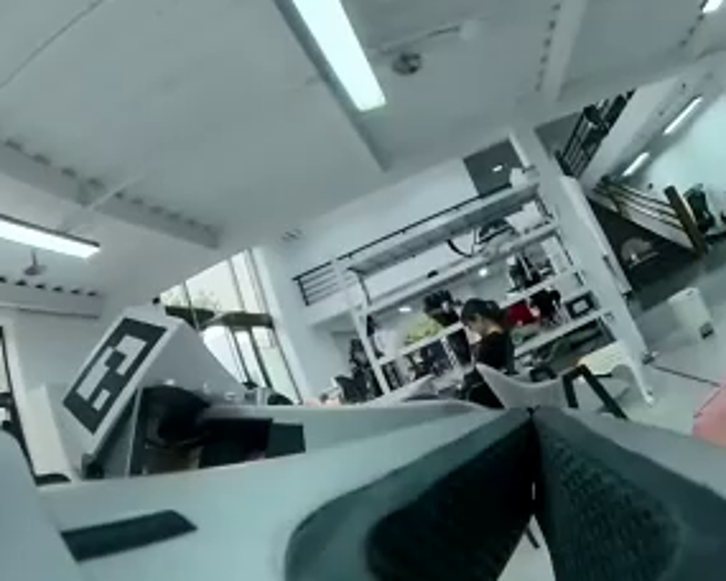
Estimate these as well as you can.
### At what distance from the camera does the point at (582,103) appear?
10.6 feet

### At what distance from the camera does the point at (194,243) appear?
13.3 feet

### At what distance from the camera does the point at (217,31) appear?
6.6 feet

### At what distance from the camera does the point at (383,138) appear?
11.5 feet

